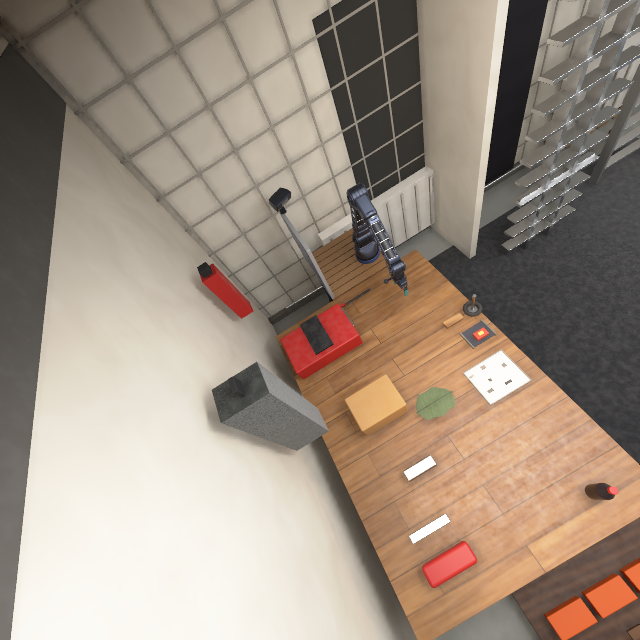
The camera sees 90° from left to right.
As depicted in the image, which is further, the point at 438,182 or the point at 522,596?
the point at 438,182

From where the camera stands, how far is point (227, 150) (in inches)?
86.09

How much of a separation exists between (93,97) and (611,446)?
3.209 m

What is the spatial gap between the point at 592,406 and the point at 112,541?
9.686 feet

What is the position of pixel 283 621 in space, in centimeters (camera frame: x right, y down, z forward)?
(-10.6, 87.5, 92.1)

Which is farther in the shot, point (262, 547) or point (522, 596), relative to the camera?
point (522, 596)

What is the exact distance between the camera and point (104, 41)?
158.6cm

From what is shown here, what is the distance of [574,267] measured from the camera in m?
2.853

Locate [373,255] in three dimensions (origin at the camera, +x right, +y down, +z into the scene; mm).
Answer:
(427, -514, 2530)

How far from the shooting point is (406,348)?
6.939ft

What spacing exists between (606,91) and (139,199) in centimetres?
305.8

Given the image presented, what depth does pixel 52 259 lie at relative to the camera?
0.901m

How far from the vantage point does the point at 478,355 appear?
1.946m

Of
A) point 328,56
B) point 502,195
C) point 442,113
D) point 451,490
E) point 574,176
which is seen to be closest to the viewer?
point 451,490

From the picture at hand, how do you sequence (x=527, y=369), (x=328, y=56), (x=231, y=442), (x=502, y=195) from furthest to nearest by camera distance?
1. (x=502, y=195)
2. (x=328, y=56)
3. (x=527, y=369)
4. (x=231, y=442)

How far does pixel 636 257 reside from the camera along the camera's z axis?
8.939 ft

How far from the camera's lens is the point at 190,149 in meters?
2.086

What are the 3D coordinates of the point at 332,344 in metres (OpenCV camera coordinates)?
(0.084, 0.165, 2.138)

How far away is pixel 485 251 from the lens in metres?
3.217

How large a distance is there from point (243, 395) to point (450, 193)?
270.2 cm

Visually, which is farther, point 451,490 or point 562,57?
point 562,57

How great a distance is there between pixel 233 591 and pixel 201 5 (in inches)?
98.26

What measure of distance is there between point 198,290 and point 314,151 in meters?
1.426
